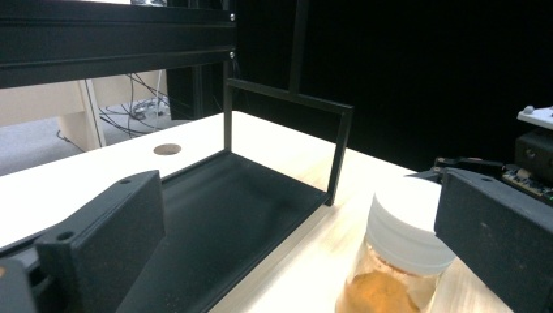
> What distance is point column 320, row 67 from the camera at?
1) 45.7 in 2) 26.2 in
1
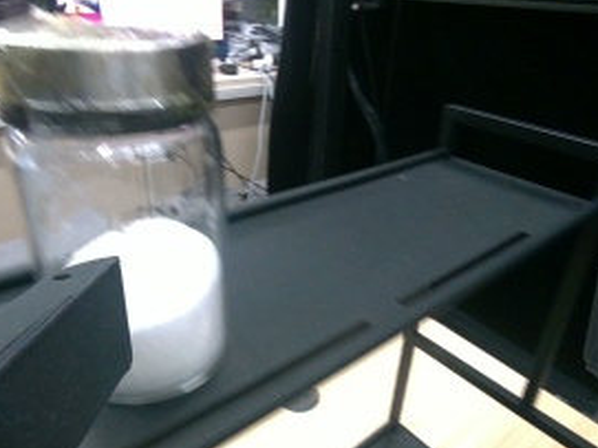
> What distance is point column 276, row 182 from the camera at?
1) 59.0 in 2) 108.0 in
1
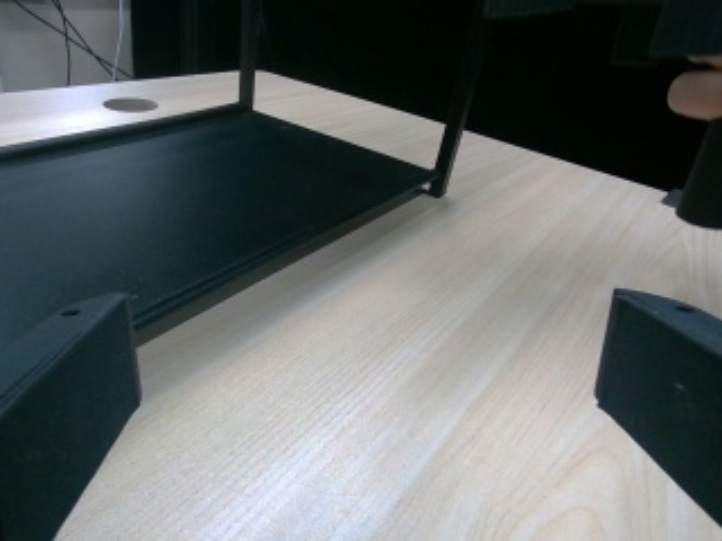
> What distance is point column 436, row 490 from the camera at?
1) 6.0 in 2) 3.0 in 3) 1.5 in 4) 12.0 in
1
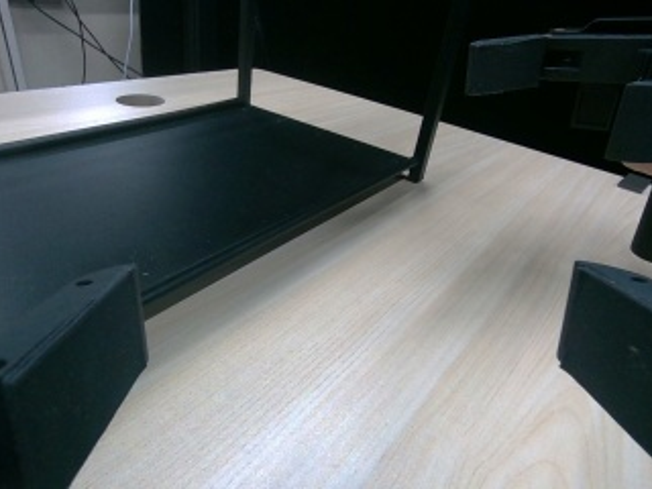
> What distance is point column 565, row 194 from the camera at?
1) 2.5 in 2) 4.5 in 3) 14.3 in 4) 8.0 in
3
